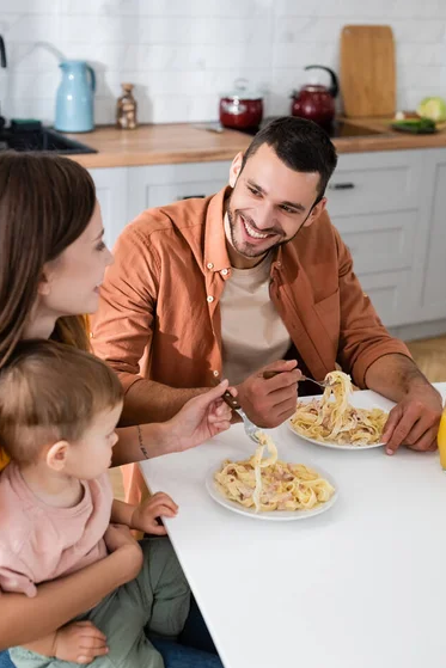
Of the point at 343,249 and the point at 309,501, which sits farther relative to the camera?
the point at 343,249

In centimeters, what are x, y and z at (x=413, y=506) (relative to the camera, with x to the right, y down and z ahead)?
(31, 28, 145)

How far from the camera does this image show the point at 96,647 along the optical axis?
4.19 ft

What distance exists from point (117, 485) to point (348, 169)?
63.2 inches

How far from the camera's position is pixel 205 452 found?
5.22 feet

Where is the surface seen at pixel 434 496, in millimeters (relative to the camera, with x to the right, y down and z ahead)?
(351, 269, 1491)

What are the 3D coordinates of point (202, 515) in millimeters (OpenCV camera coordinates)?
(-31, 280, 1393)

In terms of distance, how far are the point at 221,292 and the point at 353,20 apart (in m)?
2.64

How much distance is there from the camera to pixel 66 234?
4.11 feet

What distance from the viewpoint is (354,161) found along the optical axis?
3.67 m

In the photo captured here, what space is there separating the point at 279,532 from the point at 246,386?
1.12 ft

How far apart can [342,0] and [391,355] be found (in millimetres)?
2645

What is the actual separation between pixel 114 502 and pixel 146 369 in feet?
1.92

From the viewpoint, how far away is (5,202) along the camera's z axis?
1.20 metres

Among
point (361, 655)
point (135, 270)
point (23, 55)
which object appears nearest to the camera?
point (361, 655)

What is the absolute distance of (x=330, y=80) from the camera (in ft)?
13.8

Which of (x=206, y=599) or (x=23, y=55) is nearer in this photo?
(x=206, y=599)

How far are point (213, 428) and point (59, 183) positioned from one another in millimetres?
538

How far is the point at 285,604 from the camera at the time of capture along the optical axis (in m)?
1.19

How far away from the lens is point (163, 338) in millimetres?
1960

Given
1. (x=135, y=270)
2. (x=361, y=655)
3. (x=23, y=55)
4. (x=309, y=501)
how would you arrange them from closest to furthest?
(x=361, y=655) < (x=309, y=501) < (x=135, y=270) < (x=23, y=55)

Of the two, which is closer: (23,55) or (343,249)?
(343,249)

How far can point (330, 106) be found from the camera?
3.86 meters
